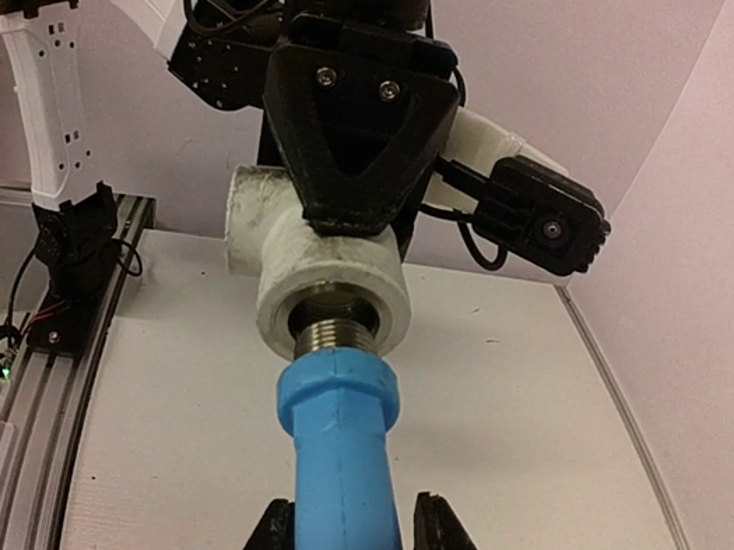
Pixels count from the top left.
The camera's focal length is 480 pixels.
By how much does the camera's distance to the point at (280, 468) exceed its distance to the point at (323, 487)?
roughly 14.6 inches
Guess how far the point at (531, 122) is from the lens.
roughly 25.5 inches
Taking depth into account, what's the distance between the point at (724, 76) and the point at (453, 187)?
roughly 26.0 inches
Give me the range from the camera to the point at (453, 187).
roughly 7.7 inches
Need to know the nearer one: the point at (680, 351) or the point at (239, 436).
the point at (239, 436)
